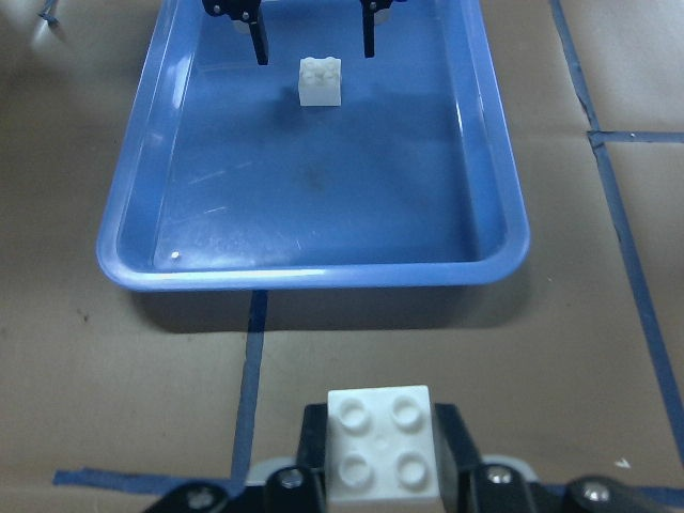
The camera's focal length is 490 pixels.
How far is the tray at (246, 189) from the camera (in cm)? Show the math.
Actual span ≈ 26.3 cm
Edge pixels: (123, 145), (509, 145)
Span in the image = 509 - 123 = 386 px
Distance = focal length * actual span / span in the image = 490 * 26.3 / 386 = 33.4 cm
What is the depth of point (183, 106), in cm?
39.9
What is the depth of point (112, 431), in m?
0.276
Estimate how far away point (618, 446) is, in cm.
26.1
